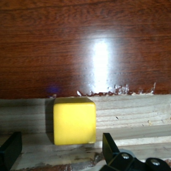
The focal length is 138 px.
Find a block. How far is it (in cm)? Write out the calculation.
Location: (74, 121)
Edge pixels: (53, 121), (96, 121)
Apparent size = 96 - 53 = 43 px
Physical size ≈ 5.3 cm
Distance = focal length * physical size / apparent size = 138 * 5.3 / 43 = 17.0 cm
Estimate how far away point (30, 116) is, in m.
0.209
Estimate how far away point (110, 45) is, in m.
0.122
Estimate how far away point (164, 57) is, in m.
0.126
